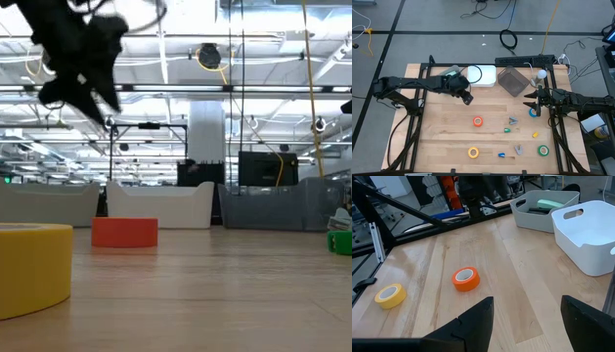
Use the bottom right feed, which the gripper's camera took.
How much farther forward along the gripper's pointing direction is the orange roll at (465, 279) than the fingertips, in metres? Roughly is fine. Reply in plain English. I'd say 0.26 m.
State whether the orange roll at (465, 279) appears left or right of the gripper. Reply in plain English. For the orange roll at (465, 279), it's left.
